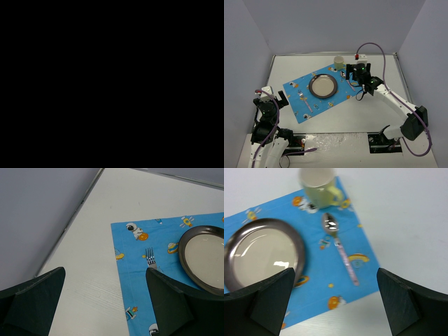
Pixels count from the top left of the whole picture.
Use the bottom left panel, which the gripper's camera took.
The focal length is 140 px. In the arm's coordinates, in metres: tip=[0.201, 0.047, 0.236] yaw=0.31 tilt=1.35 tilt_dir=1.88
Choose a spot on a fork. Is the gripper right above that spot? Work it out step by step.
Fork: pixel (150, 256)
Spot straight below the gripper: (107, 300)
Error right in the picture ≈ 0.126 m
Error up in the picture ≈ 0.124 m
Picture right, in the arm's axes = (cos(yaw), sin(yaw)) = (cos(0.31), sin(0.31)) = (0.952, 0.305)
Picture up, in the arm's axes = (-sin(yaw), cos(yaw)) = (-0.305, 0.952)
Move = error right × picture right + error up × picture up = 0.126 × (0.952, 0.305) + 0.124 × (-0.305, 0.952) = (0.082, 0.156) m
New position = tip + move = (0.201, 0.047) + (0.082, 0.156) = (0.283, 0.203) m
Length of the move = √(0.082² + 0.156²) = 0.176 m
Lined up (within 0.02 m)? 0.176 ≥ 0.02, so no
